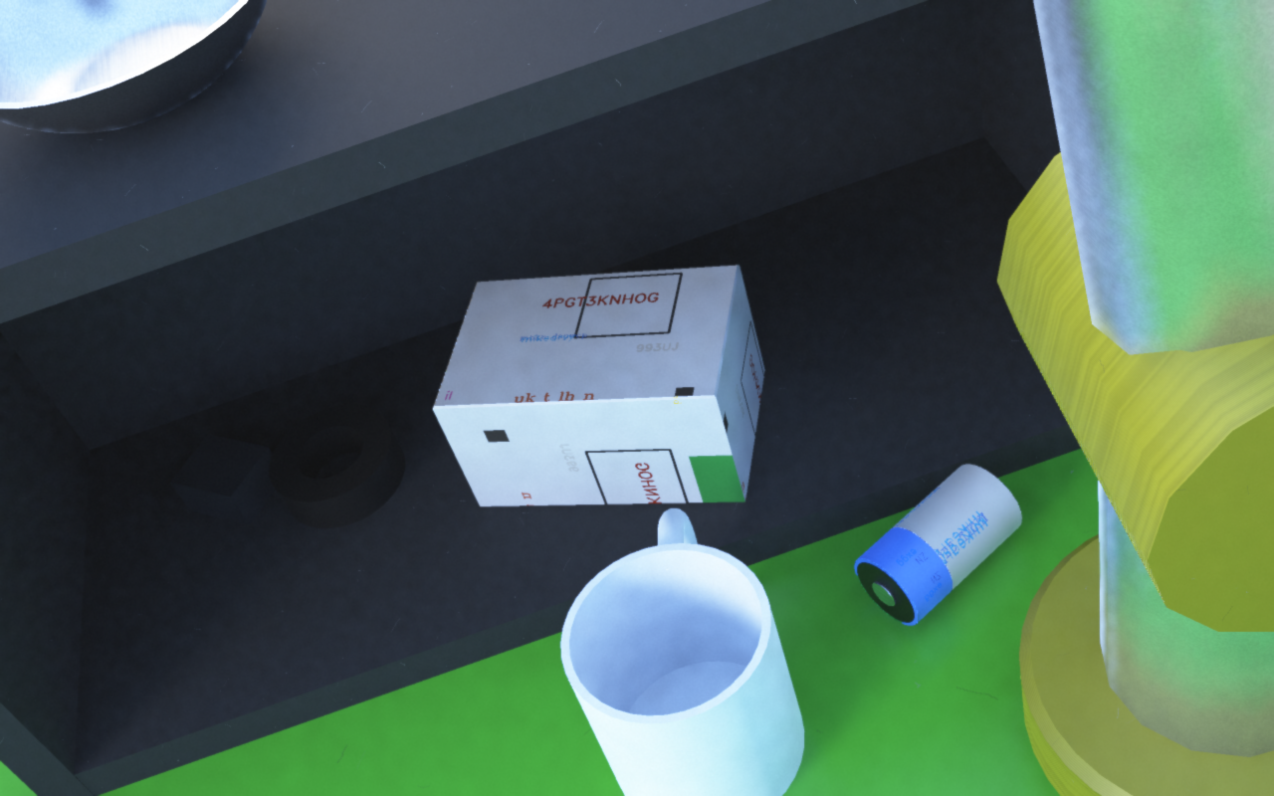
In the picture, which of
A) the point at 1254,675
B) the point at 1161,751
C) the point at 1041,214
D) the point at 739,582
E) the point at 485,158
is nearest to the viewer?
the point at 1041,214

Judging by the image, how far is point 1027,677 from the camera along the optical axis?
500 mm

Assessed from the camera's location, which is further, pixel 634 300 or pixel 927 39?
pixel 927 39

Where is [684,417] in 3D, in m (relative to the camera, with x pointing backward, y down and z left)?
(-0.570, 0.008, -0.019)

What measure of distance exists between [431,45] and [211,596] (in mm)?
295

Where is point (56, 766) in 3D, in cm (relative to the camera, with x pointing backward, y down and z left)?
(-58.0, 14.8, 23.3)

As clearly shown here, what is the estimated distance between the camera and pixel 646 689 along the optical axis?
56.8 cm

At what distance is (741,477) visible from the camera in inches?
23.49

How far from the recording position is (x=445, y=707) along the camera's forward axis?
589 mm

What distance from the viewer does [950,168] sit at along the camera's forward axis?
72.2cm

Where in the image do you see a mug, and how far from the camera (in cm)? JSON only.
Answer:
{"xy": [679, 660], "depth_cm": 56.8}

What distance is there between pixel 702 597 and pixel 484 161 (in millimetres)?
246

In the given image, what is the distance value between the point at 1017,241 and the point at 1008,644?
199 millimetres

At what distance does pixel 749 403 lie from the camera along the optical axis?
0.619 meters

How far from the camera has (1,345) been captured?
0.664m

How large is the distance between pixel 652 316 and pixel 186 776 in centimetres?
27.0

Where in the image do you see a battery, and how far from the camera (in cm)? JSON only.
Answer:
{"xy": [938, 543], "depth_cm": 55.1}

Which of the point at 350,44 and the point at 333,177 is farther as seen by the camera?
the point at 350,44

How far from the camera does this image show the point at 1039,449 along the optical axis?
599mm
